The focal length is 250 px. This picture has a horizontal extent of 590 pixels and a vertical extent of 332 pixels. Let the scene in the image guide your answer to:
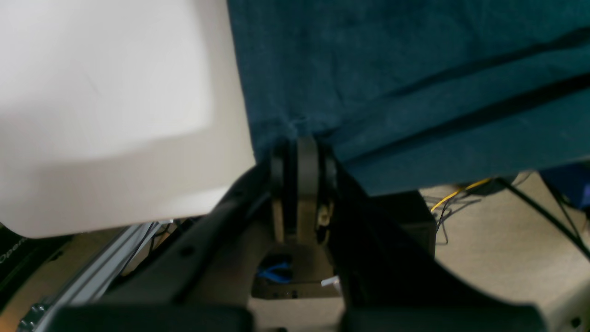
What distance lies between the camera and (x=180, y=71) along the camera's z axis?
145 millimetres

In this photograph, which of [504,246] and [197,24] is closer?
[197,24]

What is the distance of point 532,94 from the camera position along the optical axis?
0.127m

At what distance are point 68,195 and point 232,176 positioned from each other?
5.91 inches

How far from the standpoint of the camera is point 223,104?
0.495 feet

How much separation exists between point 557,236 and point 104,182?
1.530 meters

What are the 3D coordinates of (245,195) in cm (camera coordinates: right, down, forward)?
(-1.9, 0.9, 8.7)

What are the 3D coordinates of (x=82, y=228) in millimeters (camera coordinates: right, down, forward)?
(-195, 54, 222)

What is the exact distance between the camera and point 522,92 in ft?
0.414

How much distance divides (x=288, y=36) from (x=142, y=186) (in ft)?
0.505

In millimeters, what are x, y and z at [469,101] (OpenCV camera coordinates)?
(88, -35, 128)

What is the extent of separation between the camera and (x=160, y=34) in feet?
0.451

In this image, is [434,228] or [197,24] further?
[434,228]

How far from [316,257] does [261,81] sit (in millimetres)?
534

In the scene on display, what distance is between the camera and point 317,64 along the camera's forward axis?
0.127 metres

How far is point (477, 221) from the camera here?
40.93 inches

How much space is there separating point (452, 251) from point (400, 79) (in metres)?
1.265

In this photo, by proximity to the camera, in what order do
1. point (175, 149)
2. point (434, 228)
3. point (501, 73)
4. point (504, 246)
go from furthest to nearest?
point (504, 246) > point (434, 228) > point (175, 149) > point (501, 73)

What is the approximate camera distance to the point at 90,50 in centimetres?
14.7

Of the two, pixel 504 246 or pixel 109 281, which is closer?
pixel 109 281

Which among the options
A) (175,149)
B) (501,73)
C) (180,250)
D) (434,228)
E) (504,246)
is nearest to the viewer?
(180,250)

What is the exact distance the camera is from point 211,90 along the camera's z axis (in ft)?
0.485

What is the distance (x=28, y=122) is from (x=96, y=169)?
56 mm
